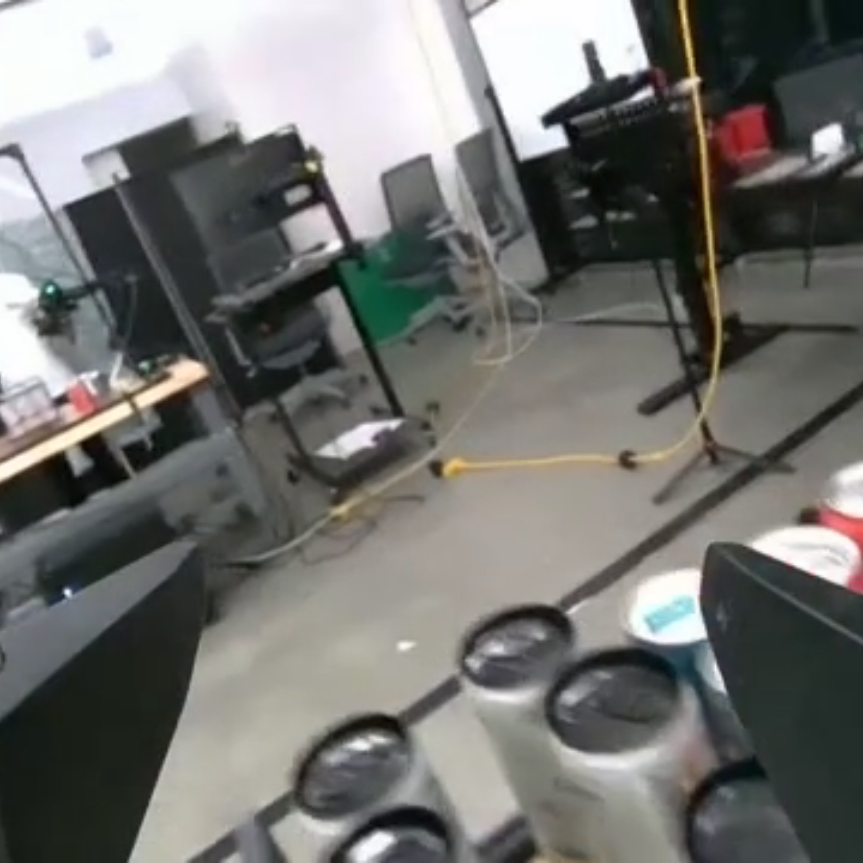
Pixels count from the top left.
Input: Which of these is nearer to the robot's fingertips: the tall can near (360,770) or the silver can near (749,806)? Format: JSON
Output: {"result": "silver can"}
